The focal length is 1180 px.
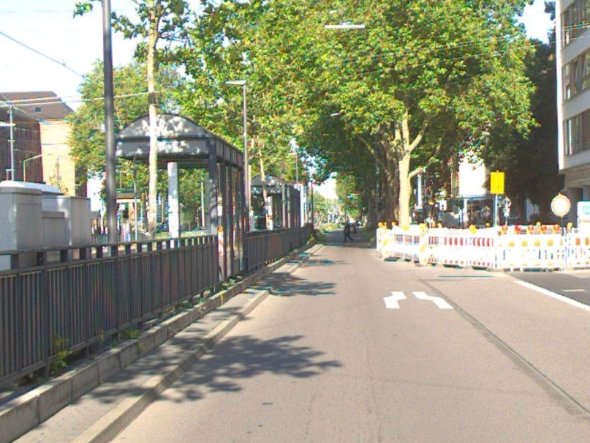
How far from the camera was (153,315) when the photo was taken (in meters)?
14.9

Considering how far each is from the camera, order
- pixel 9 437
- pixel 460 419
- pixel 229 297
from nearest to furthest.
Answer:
pixel 9 437, pixel 460 419, pixel 229 297

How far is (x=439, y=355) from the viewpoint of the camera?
13534mm

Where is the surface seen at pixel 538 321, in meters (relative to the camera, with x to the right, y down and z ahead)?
(3.75, 1.47, 18.01)

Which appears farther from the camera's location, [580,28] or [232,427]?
[580,28]

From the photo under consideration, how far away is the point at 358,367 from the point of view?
1231 cm

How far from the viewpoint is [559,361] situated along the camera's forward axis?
42.5 feet

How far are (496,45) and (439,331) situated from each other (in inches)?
1942

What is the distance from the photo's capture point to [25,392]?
8353 mm

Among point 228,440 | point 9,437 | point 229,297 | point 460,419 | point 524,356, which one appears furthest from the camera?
point 229,297

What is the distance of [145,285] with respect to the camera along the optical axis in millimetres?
13689

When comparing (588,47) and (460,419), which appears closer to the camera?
(460,419)

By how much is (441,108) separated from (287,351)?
5340cm

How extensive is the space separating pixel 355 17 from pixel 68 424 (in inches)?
2025

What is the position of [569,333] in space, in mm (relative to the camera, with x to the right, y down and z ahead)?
(3787, 1472, 16119)

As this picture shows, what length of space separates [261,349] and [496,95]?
4962 cm

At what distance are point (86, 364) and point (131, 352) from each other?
70.5 inches

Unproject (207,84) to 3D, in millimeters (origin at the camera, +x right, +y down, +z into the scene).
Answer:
(-2329, -3494, 31785)

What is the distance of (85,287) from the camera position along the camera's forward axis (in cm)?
1051

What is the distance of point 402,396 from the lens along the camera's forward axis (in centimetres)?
1028

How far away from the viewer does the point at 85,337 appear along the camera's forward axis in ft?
34.3

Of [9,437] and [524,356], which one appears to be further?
[524,356]

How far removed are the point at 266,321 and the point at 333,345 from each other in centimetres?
358
